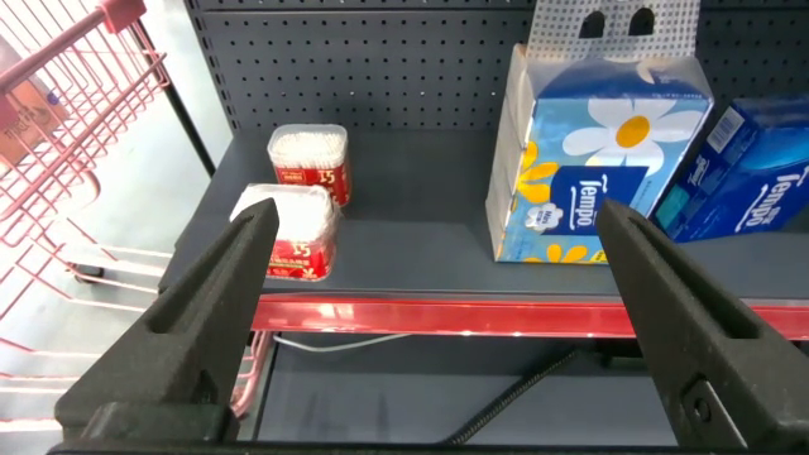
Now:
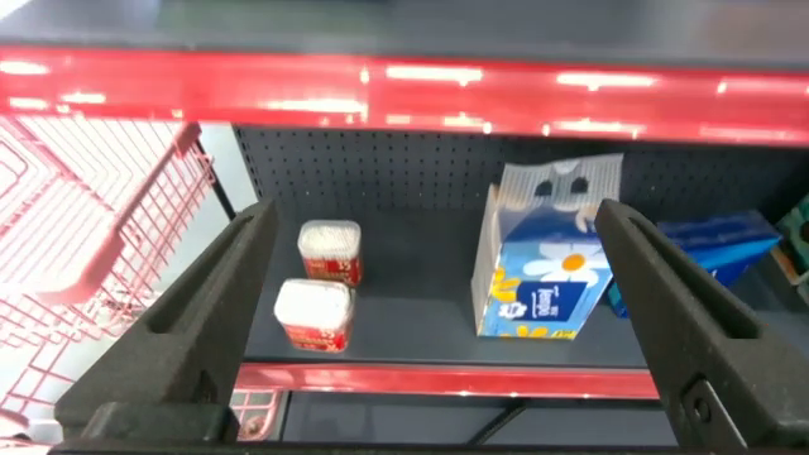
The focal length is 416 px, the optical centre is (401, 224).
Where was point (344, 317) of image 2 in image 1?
[323, 228]
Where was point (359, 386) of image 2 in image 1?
[345, 326]
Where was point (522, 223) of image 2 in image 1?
[562, 75]
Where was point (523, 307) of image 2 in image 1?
[559, 213]
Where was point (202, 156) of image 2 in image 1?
[152, 51]
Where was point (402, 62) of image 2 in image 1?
out of view
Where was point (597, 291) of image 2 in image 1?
[658, 184]
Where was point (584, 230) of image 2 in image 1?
[650, 82]
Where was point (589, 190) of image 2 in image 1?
[656, 29]
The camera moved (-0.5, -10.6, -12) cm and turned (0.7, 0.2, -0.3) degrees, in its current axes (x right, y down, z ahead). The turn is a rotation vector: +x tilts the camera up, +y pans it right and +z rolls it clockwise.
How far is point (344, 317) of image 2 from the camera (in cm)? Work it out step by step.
Match in image 1: (323, 228)
Lens distortion: small
With the camera's turn undone = (323, 228) rotated by (-0.7, -0.2, 0.3) degrees = (321, 233)
Shift in y = 233 − 317 = -84 px
Pixels from centre = 233 − 224 = 9 px
Depth = (focal length × move down − pixels from centre × move ahead) / shift = (416 × (-10.6) − 9 × (-12)) / (-84) = (-4409.6 − (-108)) / (-84) = -4301.6 / (-84) = 51.2 cm
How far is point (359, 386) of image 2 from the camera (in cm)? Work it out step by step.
Match in image 1: (345, 326)
Lens distortion: small
With the camera's turn undone = (345, 326) rotated by (-0.7, -0.2, 0.3) degrees = (343, 331)
Shift in y = 331 − 386 = -55 px
Pixels from centre = 331 − 224 = 107 px
Depth = (focal length × move down − pixels from centre × move ahead) / shift = (416 × (-10.6) − 107 × (-12)) / (-55) = (-4409.6 − (-1284)) / (-55) = -3125.6 / (-55) = 56.8 cm
